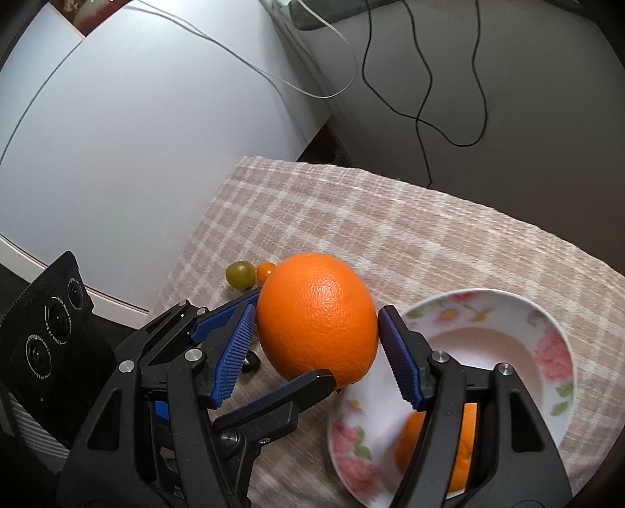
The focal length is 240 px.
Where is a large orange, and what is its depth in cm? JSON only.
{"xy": [316, 317], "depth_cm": 9.8}
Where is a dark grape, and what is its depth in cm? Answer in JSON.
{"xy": [252, 363], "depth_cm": 21.0}
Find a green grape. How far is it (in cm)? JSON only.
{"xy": [239, 274], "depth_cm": 25.1}
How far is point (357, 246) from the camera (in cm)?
22.6
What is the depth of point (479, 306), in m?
0.13
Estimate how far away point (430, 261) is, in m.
0.19
